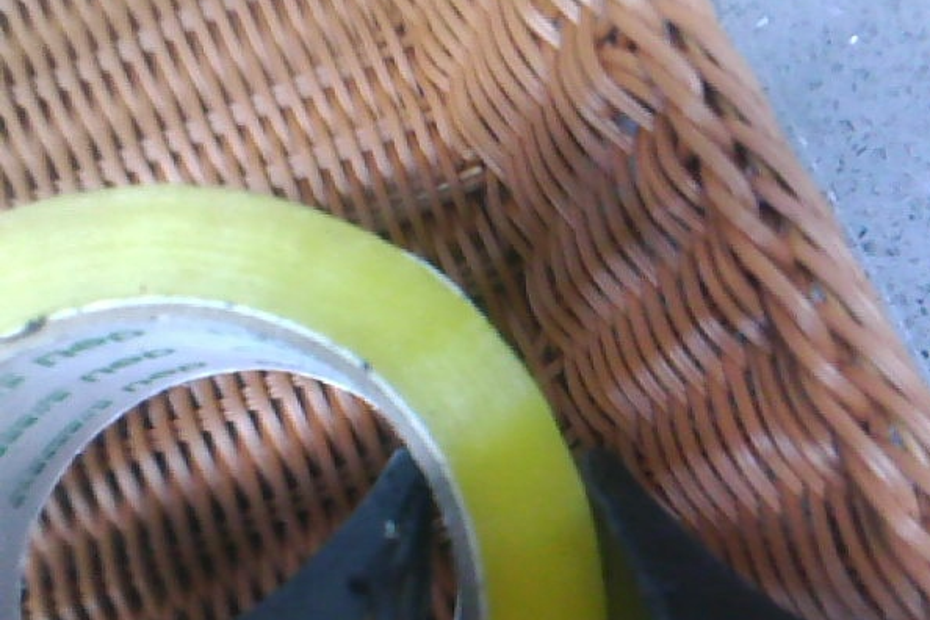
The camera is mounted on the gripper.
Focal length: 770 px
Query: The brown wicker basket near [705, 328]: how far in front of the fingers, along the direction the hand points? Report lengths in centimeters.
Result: 2.4 cm
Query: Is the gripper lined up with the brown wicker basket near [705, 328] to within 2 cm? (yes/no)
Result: No
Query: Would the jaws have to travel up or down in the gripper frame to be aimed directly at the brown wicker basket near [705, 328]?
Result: Up
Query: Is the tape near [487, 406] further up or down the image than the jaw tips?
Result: Up
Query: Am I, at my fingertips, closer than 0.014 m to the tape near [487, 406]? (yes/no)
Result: No
